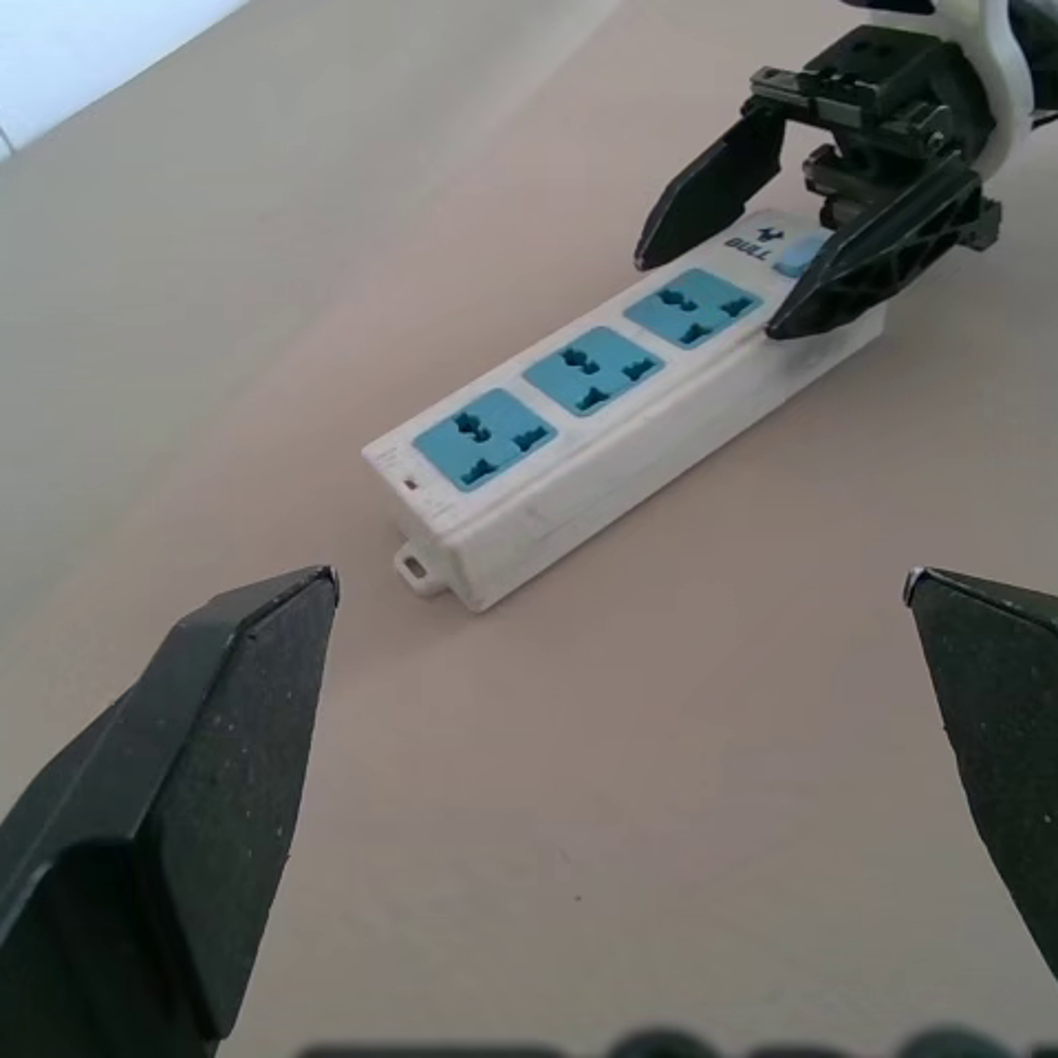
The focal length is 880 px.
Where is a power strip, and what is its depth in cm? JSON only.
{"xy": [510, 472], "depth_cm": 26.3}
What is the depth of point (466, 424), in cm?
28.7
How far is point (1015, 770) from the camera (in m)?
0.08
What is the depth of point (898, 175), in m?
0.28
